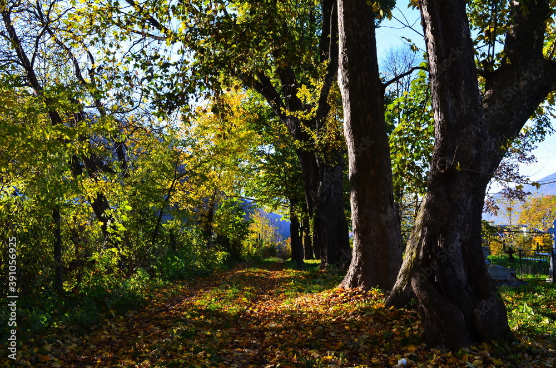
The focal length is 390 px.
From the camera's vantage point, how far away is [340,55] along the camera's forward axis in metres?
7.34

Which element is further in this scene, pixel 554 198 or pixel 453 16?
pixel 554 198

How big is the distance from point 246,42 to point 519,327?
21.3 feet

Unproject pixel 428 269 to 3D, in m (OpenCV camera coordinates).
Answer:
(1.98, 1.12, 5.15)

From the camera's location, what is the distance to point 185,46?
7395mm

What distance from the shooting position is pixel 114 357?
5234mm

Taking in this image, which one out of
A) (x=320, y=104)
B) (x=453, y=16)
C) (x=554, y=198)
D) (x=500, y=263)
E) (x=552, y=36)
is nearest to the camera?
(x=453, y=16)

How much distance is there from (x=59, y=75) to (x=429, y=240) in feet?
29.4

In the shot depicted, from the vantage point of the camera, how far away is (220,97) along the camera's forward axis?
7773mm

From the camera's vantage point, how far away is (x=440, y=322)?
4.92 m

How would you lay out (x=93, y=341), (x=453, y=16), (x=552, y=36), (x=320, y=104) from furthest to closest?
(x=320, y=104) → (x=552, y=36) → (x=93, y=341) → (x=453, y=16)

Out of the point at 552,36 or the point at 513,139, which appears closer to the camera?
the point at 513,139

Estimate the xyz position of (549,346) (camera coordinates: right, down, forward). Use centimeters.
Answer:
(352, 211, 510)

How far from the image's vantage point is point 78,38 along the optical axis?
8.17m

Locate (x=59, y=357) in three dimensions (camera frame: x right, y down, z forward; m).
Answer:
(-2.85, 2.27, 5.13)

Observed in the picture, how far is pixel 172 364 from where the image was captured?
195 inches

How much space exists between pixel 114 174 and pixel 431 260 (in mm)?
8079

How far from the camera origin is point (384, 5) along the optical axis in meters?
15.4

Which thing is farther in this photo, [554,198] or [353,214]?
[554,198]

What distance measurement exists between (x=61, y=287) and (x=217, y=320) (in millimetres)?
2994

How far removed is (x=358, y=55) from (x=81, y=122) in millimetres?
5365

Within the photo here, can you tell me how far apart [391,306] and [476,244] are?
72.6 inches

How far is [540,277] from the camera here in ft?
45.4
